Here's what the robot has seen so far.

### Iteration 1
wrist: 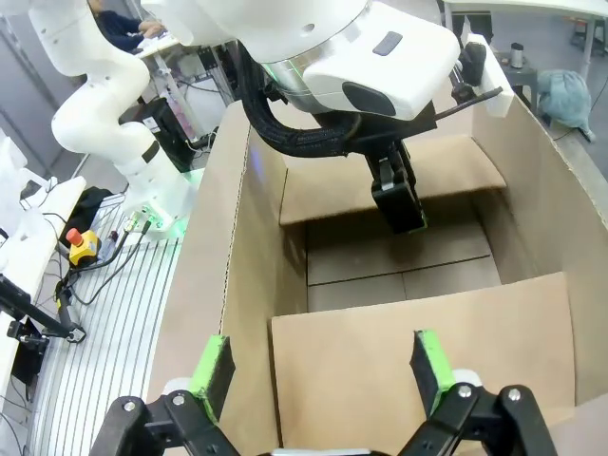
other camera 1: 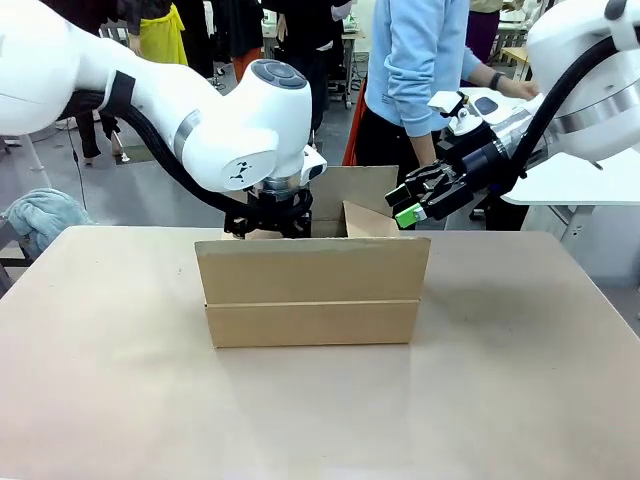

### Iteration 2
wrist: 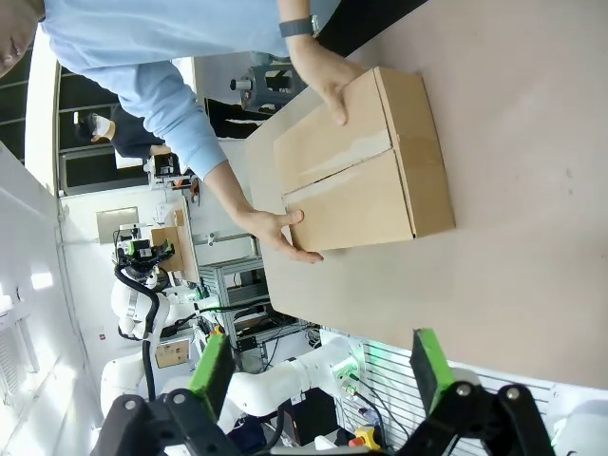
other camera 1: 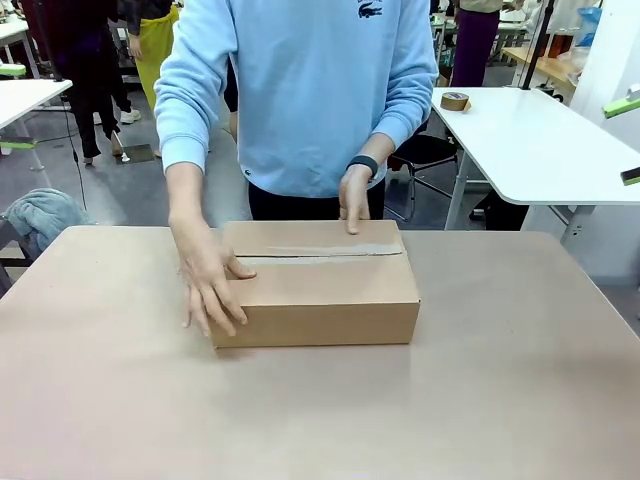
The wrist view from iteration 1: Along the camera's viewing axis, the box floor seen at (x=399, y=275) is 19.2 inches out.
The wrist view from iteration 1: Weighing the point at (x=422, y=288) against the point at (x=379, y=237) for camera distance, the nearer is the point at (x=422, y=288).
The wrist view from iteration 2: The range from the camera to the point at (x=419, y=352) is 4.9 inches.
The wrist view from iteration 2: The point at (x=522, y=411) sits 3.0 inches from the camera.
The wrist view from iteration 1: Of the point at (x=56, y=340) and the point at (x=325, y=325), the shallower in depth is the point at (x=325, y=325).
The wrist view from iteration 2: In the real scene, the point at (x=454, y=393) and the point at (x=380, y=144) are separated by 14.4 inches, point to point.
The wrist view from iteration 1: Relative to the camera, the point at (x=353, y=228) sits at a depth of 22.3 inches.
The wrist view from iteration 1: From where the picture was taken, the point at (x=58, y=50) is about 18.5 inches away.
